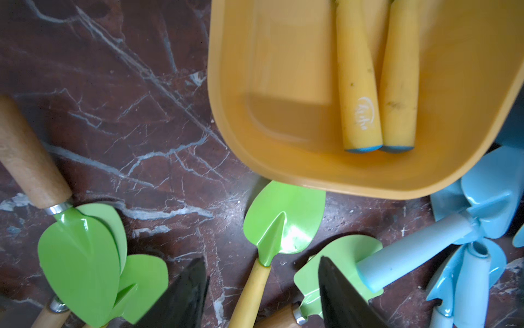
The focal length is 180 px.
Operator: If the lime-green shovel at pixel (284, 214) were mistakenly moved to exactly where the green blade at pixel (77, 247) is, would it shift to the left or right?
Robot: left
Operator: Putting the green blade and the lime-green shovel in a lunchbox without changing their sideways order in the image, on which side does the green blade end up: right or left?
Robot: left
